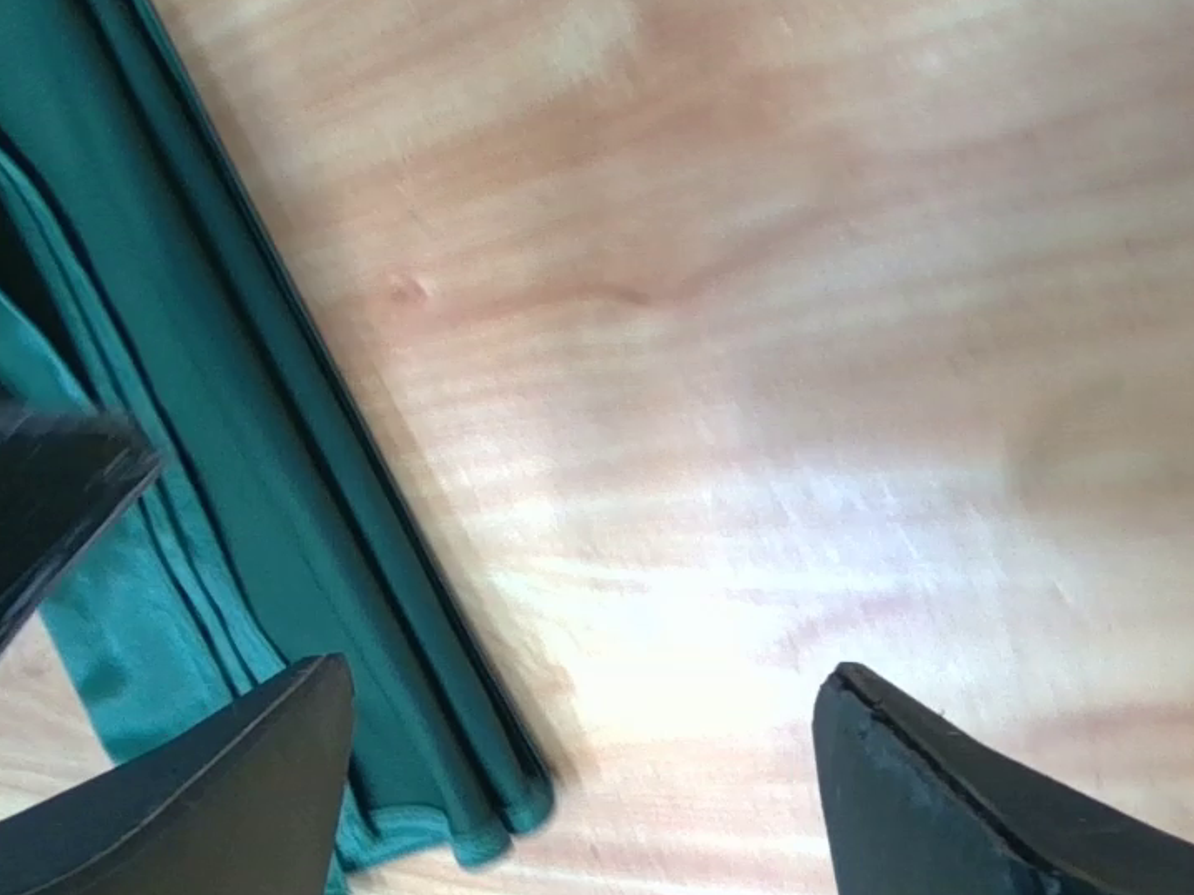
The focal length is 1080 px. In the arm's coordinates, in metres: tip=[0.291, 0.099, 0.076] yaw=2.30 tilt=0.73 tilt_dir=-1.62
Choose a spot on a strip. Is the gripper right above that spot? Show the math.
Strip: pixel (218, 440)
Going straight down, the gripper lands at: (767, 538)
Offset right in the image ~ -0.152 m
Offset up in the image ~ -0.004 m
Image right, in the arm's axes = (cos(yaw), sin(yaw)) = (cos(2.30), sin(2.30)) = (-0.666, 0.746)
Image up, in the arm's axes = (-sin(yaw), cos(yaw)) = (-0.746, -0.666)
Move = offset right * image right + offset up * image up = -0.152 * (-0.666, 0.746) + (-0.004) * (-0.746, -0.666) = (0.104, -0.111) m
Target = tip + move = (0.291, 0.099) + (0.104, -0.111) = (0.395, -0.012) m
Distance to move = sqrt(0.104**2 + (-0.111)**2) = 0.152 m
Lined up (within 0.02 m)? 0.152 >= 0.02, so no
